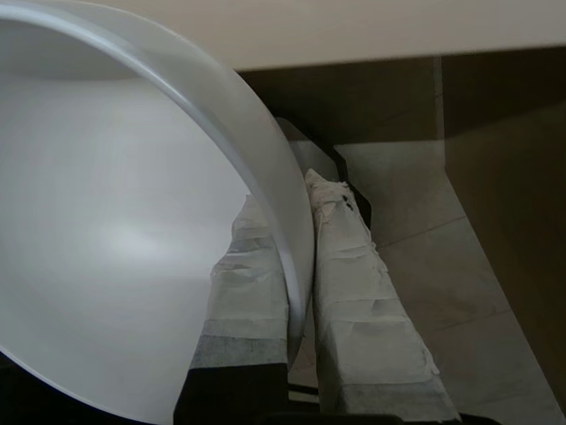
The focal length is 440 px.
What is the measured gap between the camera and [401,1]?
0.614ft

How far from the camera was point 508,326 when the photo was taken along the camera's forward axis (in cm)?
129.8

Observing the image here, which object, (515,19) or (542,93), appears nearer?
(515,19)

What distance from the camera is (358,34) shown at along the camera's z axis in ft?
0.640

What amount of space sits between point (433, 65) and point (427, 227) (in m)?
0.423

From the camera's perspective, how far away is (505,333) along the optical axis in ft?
4.308

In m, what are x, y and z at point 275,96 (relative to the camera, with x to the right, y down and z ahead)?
(-0.019, -0.287, 1.096)

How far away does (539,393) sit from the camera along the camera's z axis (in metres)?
1.390

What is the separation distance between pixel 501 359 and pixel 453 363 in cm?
14.0

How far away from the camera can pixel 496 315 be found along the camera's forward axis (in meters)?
1.289

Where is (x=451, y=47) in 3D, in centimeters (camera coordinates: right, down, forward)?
(7.2, -7.1, 19.2)

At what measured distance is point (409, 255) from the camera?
1246 millimetres

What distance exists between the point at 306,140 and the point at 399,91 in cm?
30.1

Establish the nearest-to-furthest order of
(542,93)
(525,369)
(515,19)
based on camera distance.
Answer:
(515,19) < (542,93) < (525,369)

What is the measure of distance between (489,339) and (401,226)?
0.469m

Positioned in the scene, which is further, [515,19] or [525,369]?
[525,369]

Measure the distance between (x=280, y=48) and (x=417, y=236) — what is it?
1.089 m

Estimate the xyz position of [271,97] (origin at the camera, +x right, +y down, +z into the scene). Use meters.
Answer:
(-0.029, -0.285, 1.094)

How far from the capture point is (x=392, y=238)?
1231mm

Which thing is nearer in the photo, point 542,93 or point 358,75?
point 542,93

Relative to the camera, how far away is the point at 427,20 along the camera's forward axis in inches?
7.44

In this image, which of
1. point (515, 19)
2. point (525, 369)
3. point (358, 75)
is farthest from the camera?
point (525, 369)

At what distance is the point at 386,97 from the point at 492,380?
0.962 metres
